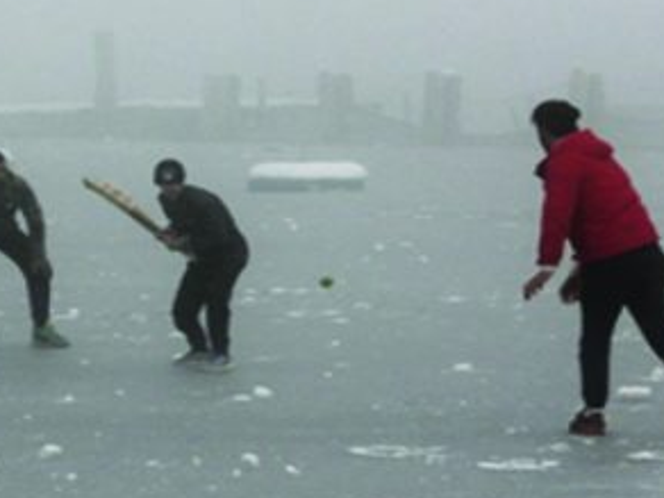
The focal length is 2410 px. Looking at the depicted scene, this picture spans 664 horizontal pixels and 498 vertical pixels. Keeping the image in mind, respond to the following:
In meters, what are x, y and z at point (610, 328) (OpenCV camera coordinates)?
(1.30, 0.37, 11.37)

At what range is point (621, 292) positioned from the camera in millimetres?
11289

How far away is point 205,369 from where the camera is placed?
14.4m

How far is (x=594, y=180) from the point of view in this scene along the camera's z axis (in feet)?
36.6

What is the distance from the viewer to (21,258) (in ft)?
51.1

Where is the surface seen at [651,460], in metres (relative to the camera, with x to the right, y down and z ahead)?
(1.39, 0.92, 10.57)

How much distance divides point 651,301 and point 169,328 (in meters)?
6.59

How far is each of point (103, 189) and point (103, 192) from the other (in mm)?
65

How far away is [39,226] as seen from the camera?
1529 centimetres

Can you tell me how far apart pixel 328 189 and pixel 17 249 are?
32.5 meters

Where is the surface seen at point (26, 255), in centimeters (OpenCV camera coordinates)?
(-198, 4, 1553)

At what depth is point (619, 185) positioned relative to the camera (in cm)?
1122

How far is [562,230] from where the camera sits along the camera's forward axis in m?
11.1

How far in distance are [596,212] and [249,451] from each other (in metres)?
1.95

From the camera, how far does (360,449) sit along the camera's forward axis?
36.2 ft

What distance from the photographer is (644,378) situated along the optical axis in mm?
13802
